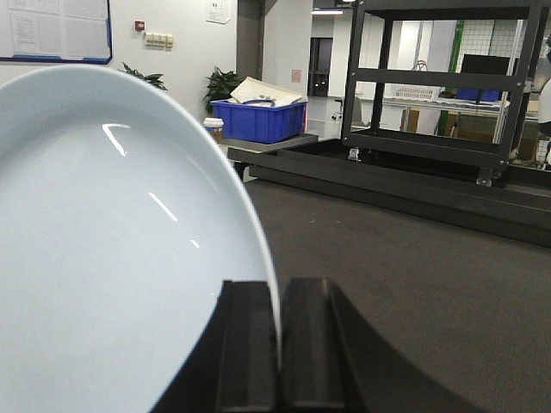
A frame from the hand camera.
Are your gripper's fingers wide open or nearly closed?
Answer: The gripper's fingers are nearly closed.
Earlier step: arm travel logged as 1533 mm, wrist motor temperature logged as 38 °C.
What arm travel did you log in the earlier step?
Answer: The logged arm travel was 1533 mm.
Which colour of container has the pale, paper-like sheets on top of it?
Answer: The blue one
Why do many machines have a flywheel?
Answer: A flywheel stores rotational energy and helps keep the machine's speed steady.
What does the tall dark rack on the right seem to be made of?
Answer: Painted metal
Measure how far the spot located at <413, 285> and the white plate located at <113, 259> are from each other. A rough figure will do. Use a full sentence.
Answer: The straight-line distance between the spot located at <413, 285> and the white plate located at <113, 259> is 66 centimetres.
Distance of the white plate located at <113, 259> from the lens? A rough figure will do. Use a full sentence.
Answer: The z-distance from the camera to the white plate located at <113, 259> is 16 centimetres.
